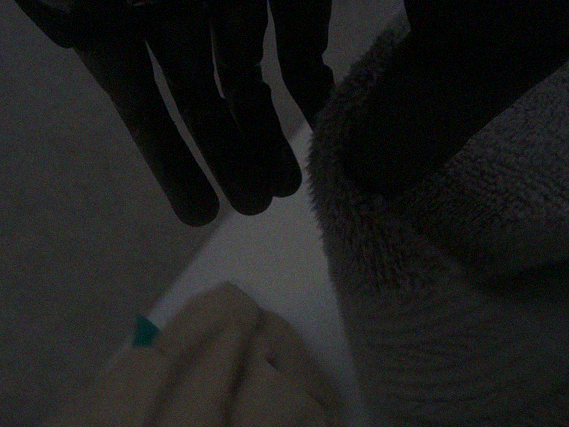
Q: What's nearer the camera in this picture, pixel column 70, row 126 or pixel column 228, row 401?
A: Pixel column 228, row 401
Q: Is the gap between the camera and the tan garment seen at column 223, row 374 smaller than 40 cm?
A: Yes
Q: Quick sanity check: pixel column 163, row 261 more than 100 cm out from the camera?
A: No
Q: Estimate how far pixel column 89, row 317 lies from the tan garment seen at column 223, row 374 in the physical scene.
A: Roughly 39.8 cm
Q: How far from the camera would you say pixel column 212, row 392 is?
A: Roughly 27.7 cm
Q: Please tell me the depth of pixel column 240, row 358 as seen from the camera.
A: Roughly 30.0 cm
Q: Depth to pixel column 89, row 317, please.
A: Roughly 57.3 cm
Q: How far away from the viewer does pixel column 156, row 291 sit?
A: Roughly 61.9 cm
